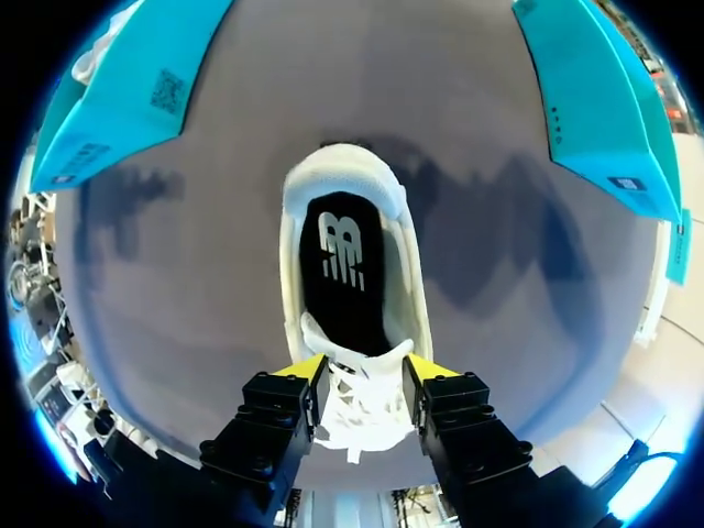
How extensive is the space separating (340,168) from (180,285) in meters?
0.235

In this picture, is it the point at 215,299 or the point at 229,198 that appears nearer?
the point at 229,198

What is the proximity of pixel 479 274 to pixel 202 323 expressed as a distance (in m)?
0.299

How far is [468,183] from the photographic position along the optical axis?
7.40 inches

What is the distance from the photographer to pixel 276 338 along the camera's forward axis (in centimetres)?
21.5

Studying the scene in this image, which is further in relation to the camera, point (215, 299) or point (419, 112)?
point (215, 299)

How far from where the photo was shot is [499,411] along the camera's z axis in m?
0.281

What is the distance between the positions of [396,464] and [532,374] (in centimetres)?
27.4

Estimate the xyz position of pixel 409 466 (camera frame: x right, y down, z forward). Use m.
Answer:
(0.077, 0.357, 0.303)

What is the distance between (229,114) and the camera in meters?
0.153

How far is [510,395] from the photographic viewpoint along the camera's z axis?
272mm

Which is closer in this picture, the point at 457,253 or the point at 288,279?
the point at 288,279

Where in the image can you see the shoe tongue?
(359, 358)

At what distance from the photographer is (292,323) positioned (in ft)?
0.387

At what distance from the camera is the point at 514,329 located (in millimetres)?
235

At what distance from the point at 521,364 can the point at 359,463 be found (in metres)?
0.301

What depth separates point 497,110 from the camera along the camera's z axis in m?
0.168

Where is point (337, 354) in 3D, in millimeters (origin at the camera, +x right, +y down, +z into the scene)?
(-16, 45, 116)
